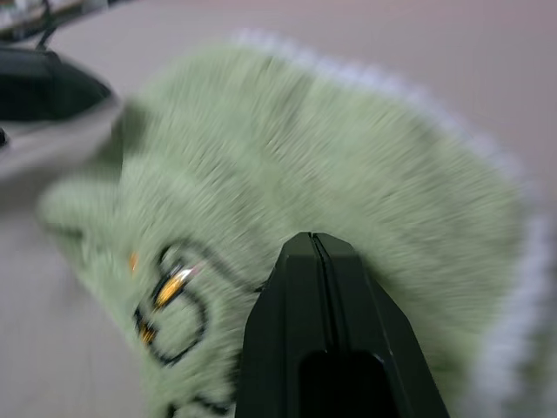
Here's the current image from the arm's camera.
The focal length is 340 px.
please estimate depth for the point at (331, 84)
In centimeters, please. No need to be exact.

12

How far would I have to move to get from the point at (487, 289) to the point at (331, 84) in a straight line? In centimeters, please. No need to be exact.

8

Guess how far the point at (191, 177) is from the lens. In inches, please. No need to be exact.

4

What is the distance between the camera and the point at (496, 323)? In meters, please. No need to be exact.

0.08

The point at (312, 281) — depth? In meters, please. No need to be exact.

0.07

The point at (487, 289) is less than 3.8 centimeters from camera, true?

No.

